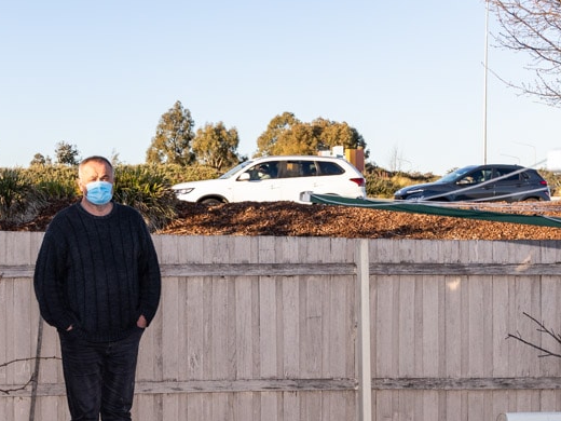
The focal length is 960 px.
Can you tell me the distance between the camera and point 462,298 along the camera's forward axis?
6973mm

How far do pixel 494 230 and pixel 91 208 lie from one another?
7.89m

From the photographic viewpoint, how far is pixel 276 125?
4532 centimetres

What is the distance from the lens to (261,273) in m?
6.68

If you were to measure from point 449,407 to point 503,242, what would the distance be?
1241 mm

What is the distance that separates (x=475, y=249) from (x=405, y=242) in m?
0.53

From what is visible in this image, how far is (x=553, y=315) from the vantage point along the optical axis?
23.2 feet

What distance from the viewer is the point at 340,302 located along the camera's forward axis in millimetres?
6780

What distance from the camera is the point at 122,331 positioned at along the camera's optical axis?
5.50 m

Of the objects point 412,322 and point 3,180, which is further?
point 3,180

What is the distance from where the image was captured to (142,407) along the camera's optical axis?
649cm

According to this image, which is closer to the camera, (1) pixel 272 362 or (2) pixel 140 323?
(2) pixel 140 323

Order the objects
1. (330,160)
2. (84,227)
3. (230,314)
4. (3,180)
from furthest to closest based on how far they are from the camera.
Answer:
(330,160) → (3,180) → (230,314) → (84,227)

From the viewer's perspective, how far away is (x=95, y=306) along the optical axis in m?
5.41

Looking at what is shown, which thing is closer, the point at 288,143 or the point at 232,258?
the point at 232,258

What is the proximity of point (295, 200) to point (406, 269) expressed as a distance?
908cm

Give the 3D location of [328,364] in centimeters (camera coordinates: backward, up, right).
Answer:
(-673, -108, 33)

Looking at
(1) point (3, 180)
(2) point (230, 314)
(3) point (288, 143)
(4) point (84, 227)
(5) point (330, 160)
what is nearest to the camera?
(4) point (84, 227)

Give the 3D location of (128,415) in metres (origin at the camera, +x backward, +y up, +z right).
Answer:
(-5.65, -1.22, -0.90)

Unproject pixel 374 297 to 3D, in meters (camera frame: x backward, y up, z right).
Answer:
(-6.81, -0.61, 0.66)

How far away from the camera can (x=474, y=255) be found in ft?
22.8

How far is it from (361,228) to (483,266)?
4.88 metres

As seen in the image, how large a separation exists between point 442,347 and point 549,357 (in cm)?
78
